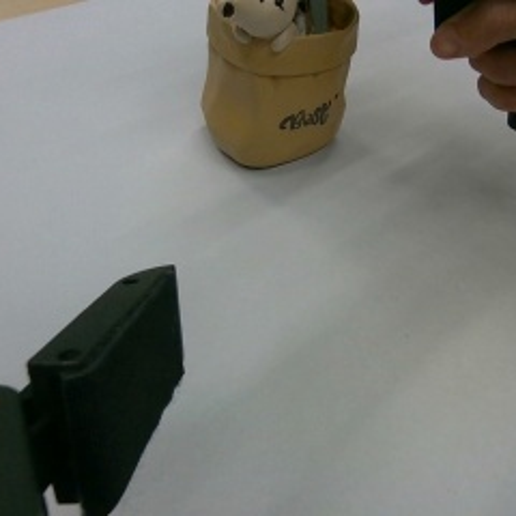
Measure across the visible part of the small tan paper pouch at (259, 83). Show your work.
Real size ≈ 7.5 cm
Opposite edges: (205, 83), (345, 83)
Apparent size = 345 - 205 = 140 px
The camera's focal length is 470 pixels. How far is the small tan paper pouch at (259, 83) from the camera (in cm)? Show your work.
Distance from the camera = focal length × real size / apparent size = 470 × 7.5 / 140 = 25.2 cm
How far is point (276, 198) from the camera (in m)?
0.258
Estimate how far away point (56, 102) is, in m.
0.285
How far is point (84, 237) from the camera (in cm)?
22.5
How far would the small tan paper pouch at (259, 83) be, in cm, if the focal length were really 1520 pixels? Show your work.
Distance from the camera = focal length × real size / apparent size = 1520 × 7.5 / 140 = 81.4 cm
